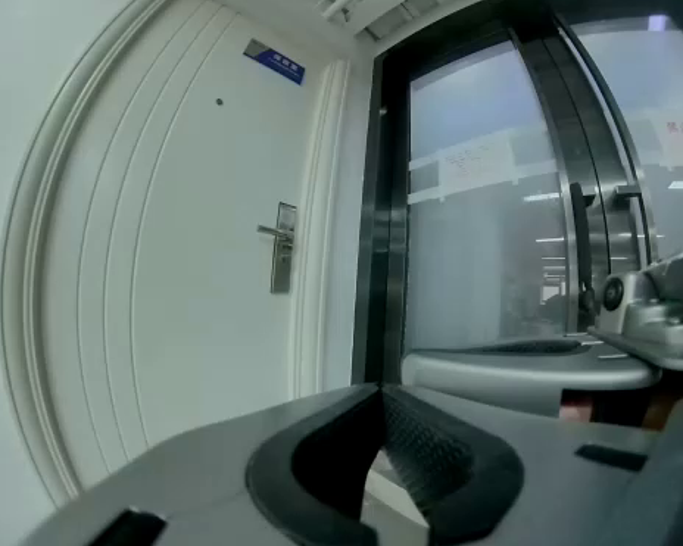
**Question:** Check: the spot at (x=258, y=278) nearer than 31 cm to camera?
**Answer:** No

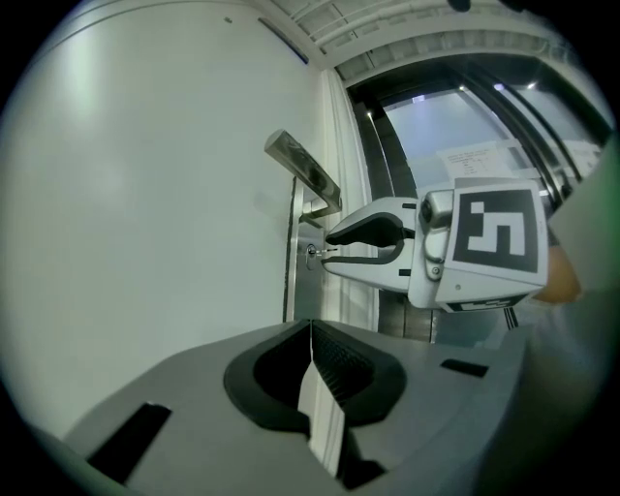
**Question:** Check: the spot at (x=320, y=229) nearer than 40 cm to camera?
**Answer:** Yes

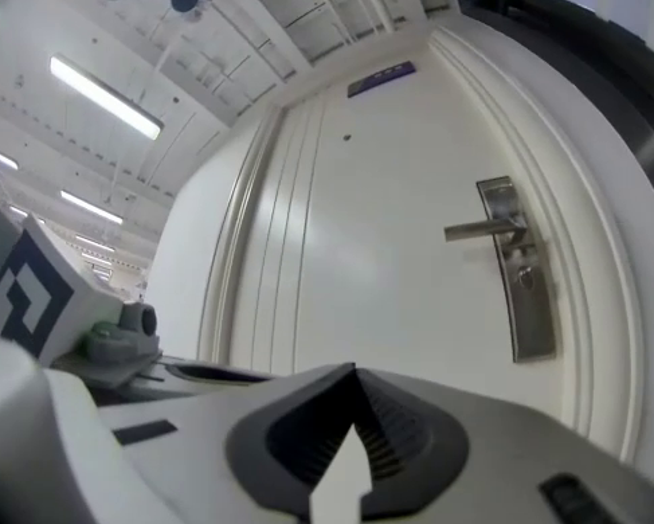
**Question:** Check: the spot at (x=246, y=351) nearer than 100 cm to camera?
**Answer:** Yes

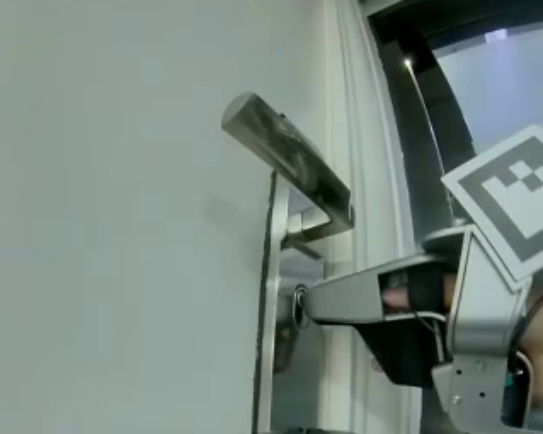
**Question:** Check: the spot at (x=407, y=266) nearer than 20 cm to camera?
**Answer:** Yes

